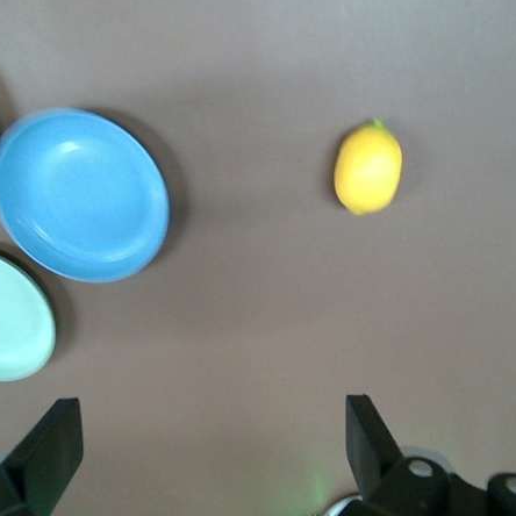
Input: how far forward along the approach axis is the blue plate at (77, 190) relative to the finger tips
Output: I'd say 36.1 cm.
Input: how far forward along the approach axis is the lemon relative to the finger tips
Output: I'd say 26.4 cm.
Input: How much should the hand move up or down, in its own frame, to line up with the lemon?
Output: 10.4 cm up in the tool frame.
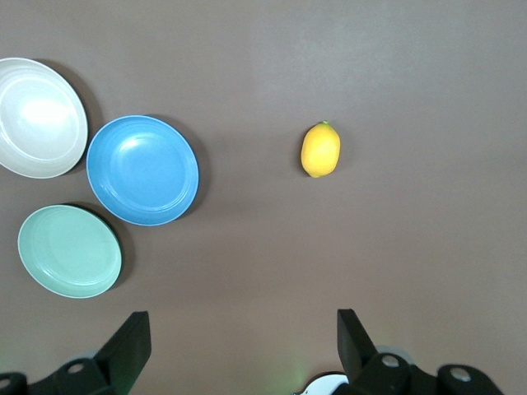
Input: how far forward along the approach axis is the lemon relative to the finger tips
Output: I'd say 34.4 cm.
Input: How much should the hand move up or down, in its own frame, to line up with the lemon?
Output: 10.0 cm up in the tool frame.
